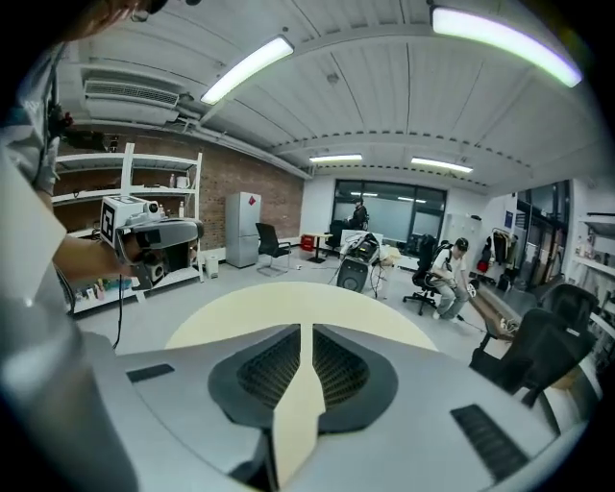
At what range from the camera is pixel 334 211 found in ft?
16.601

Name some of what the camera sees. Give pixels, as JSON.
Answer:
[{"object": "person", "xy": [448, 273]}]

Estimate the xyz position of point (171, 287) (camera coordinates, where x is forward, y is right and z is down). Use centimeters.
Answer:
(176.6, -206.9, 53.5)

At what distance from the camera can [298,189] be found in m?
5.033

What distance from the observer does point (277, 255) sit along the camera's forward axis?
2706 millimetres

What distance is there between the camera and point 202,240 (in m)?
2.544

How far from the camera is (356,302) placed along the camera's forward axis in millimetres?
767

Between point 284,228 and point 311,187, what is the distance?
1882mm

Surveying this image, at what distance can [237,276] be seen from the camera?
255.7cm

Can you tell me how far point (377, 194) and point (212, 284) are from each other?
507.0 cm

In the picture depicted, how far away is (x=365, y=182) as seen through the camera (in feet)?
14.349

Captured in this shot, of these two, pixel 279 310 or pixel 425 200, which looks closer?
pixel 279 310

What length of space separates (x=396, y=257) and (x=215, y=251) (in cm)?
344.8

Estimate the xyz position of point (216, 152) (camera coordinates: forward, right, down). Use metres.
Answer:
(2.323, -1.768, -2.049)

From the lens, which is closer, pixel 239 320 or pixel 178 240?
pixel 178 240

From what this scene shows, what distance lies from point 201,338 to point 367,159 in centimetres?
471.6

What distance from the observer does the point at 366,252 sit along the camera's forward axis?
1.587m

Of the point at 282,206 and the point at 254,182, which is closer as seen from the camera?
the point at 254,182
